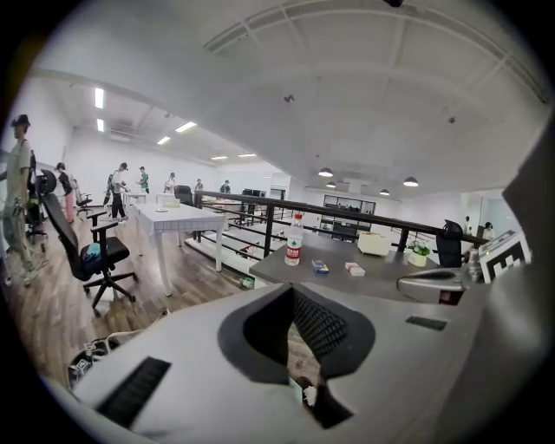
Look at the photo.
For the log: distance between the point at (395, 128) and the point at (282, 146) in m?

2.92 m.

For this image, determine the depth of the point at (213, 123). Answer in m.

1.69 m.

The point at (344, 181) is how far from the point at (217, 256) in m?

6.18 m.

Distance from camera: which is greater, the point at (373, 121) or the point at (282, 146)?

The point at (282, 146).

Determine whether the point at (395, 128) is located at a distance greater than 5 m from the camera. Write 1 for yes and 0 for no.

0

